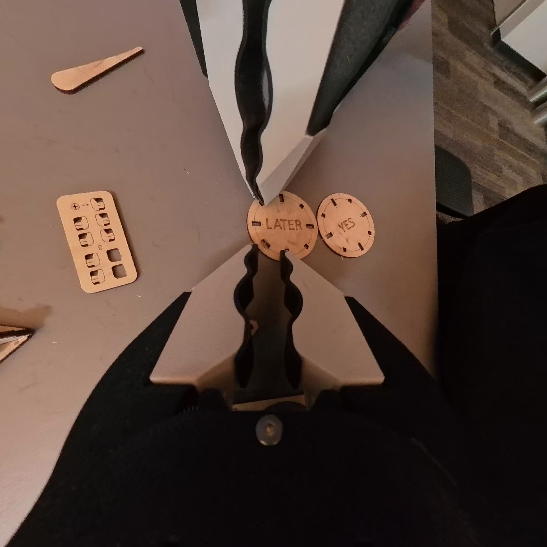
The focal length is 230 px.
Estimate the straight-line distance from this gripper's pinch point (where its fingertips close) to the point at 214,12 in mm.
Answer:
109

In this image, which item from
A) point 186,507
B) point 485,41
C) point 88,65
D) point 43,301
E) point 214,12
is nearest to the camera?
point 186,507

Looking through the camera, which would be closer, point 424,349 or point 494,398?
point 494,398

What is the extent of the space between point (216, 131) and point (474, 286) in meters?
0.225

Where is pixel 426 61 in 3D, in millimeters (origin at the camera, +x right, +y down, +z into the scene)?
(178, -246, 266)

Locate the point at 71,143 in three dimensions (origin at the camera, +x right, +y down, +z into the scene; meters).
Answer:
(-0.113, -0.072, 0.128)

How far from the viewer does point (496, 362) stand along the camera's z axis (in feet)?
0.490

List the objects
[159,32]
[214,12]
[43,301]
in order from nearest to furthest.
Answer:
[214,12], [43,301], [159,32]

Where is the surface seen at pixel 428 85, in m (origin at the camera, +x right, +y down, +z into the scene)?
(0.175, -0.212, 0.259)

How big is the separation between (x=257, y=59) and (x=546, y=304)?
0.213m

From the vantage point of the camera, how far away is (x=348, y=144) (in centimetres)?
19.9

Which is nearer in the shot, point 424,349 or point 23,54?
point 23,54

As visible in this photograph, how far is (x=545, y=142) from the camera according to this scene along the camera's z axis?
78.17 inches

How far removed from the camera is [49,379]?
10.6 centimetres

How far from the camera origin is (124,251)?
124 millimetres

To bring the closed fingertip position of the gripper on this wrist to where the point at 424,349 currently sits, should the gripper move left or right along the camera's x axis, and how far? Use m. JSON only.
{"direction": "right", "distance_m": 0.121}

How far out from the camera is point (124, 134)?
0.139 metres

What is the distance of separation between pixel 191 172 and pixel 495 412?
241 millimetres

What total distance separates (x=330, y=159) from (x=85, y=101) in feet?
0.548

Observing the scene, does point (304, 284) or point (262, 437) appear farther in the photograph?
point (304, 284)

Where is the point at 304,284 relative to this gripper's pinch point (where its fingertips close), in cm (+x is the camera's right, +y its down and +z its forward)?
(1.4, 1.9, -5.1)

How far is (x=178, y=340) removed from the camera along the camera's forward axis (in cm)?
7.5

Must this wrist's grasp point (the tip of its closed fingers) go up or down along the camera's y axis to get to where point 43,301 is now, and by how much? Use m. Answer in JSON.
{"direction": "down", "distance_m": 0.028}

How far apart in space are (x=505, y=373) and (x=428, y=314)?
0.058 metres

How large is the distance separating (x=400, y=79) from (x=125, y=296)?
0.328 metres

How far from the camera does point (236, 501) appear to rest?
41mm

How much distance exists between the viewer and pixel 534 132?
77.14 inches
